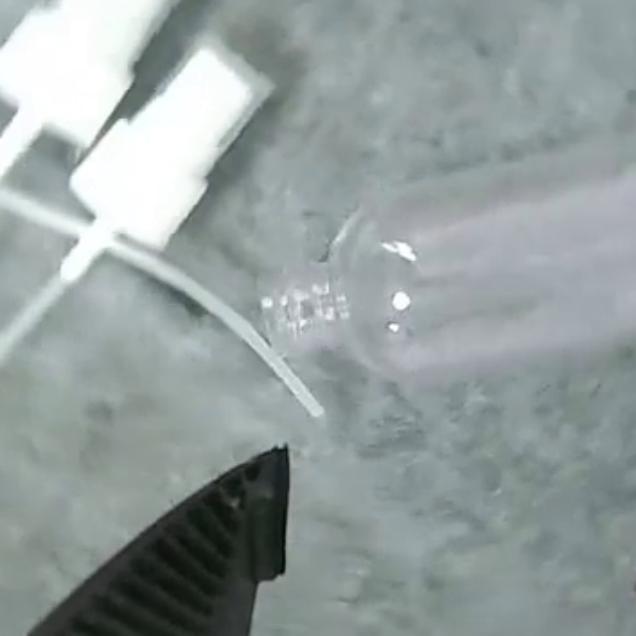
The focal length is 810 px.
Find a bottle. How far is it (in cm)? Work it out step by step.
Position in the image: (615, 241)
Edges: (536, 159), (574, 351)
Size in pixels = √((574 − 536)² + (351 − 159)²) = 196 px
Physical size ≈ 4.7 cm
Distance from the camera = focal length × physical size ÷ size in pixels = 810 × 4.7 ÷ 196 = 19.4 cm
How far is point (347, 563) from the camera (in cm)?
21.4
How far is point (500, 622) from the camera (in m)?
0.222
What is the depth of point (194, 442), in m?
0.202
